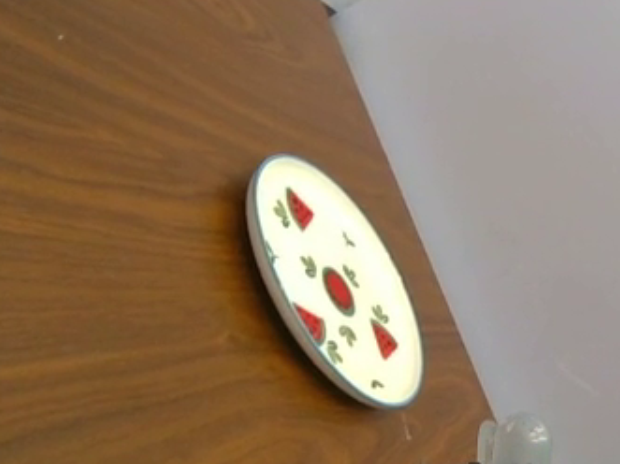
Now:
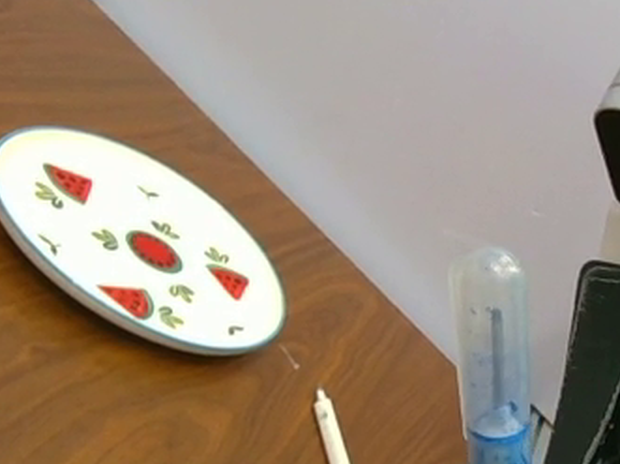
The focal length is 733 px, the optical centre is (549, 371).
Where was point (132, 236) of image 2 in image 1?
[326, 271]
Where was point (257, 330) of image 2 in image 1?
[392, 391]
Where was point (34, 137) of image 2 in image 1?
[289, 164]
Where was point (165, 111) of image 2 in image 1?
[376, 179]
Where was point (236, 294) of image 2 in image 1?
[385, 354]
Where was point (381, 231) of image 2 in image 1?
[505, 345]
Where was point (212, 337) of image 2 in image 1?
[359, 383]
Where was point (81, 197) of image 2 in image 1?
[302, 224]
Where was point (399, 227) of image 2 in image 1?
[523, 348]
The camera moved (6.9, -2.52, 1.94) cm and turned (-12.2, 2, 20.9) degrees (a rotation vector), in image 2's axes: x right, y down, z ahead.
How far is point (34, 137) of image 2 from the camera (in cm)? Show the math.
Same point in image 1: (289, 164)
Lens distortion: too large to triangulate
Depth by eye ≈ 48.7 cm
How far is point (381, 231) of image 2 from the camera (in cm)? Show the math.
Same point in image 1: (505, 345)
Lens distortion: small
Corrected for the turn = (505, 345) rotated by (12.2, -2, -20.9) degrees = (443, 211)
Parallax in x = 443 - 381 = 62 px
Pixels from centre = 443 - 549 = -106 px
Depth = (focal length * move right - pixels from centre * move ahead) / parallax = (733 * 6.9 - (-106) * 1.94) / 62 = (5057.7 - (-205.64)) / 62 = 5263.34 / 62 = 84.9 cm
